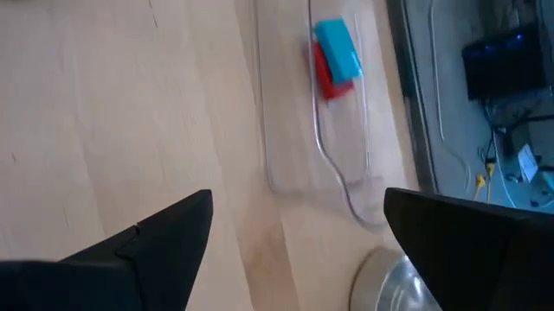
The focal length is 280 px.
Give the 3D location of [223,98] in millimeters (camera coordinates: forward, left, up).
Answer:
(247, 45, 49)

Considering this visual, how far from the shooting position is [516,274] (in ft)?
0.183

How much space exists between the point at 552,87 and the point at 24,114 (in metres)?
2.976

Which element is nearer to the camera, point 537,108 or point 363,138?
point 363,138

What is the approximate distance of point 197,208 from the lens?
0.091 metres

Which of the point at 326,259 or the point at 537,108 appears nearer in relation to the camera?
the point at 326,259

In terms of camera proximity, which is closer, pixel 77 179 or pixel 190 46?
pixel 77 179

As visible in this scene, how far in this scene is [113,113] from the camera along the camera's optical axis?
0.199 metres

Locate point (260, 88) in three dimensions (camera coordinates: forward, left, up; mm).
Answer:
(268, 14, 62)

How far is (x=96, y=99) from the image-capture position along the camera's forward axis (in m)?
0.194

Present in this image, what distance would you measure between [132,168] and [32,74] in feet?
0.270

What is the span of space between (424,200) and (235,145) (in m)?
0.186

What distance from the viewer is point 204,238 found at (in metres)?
0.097

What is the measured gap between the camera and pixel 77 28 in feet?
0.623

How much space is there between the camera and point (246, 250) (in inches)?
9.85

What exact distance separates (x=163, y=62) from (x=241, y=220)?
0.479ft

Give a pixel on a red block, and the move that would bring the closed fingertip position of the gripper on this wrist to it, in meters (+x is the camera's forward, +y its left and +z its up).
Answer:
(341, 89), offset (0.187, -0.059, 0.086)

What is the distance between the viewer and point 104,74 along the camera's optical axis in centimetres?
19.7
